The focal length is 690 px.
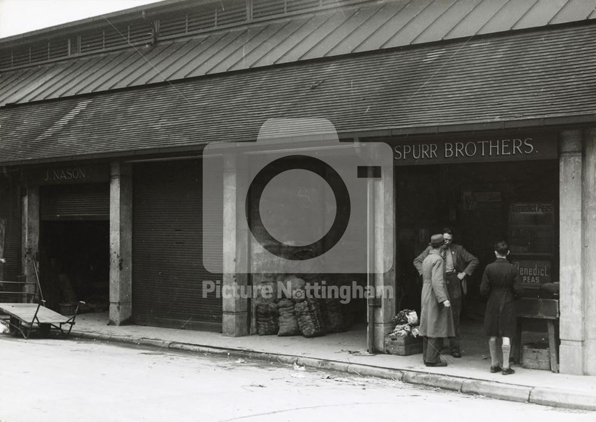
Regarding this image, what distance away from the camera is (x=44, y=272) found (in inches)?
717

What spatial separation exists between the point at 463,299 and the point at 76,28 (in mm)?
13637

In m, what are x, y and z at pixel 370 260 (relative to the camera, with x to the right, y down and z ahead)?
(1.28, 0.87, 12.15)

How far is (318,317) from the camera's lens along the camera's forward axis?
1388cm

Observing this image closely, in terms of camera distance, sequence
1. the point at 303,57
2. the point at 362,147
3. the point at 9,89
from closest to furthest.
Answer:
the point at 362,147 → the point at 303,57 → the point at 9,89

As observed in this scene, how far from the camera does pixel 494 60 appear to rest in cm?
1147

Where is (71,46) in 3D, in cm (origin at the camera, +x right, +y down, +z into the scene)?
(-687, -498, 2083)

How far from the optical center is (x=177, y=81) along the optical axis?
16469mm

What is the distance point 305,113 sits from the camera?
1281 centimetres

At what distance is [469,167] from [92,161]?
8571mm

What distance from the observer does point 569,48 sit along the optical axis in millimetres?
10781

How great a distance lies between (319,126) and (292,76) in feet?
7.69

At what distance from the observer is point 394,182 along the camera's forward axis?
476 inches

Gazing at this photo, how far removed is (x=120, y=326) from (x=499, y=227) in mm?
8865

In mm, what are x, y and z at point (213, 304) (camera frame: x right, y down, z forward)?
(-1827, 2013, 14789)

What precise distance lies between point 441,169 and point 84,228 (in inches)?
412

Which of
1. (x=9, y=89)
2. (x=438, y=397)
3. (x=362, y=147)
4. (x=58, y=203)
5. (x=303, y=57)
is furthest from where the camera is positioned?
(x=9, y=89)

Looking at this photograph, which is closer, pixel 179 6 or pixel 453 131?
pixel 453 131

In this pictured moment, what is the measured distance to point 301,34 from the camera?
1559 centimetres

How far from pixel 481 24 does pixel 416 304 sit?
5680mm

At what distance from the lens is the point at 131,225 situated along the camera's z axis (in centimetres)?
1617

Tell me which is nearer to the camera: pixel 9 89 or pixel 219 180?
pixel 219 180

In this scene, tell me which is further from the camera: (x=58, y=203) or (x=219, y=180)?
(x=58, y=203)
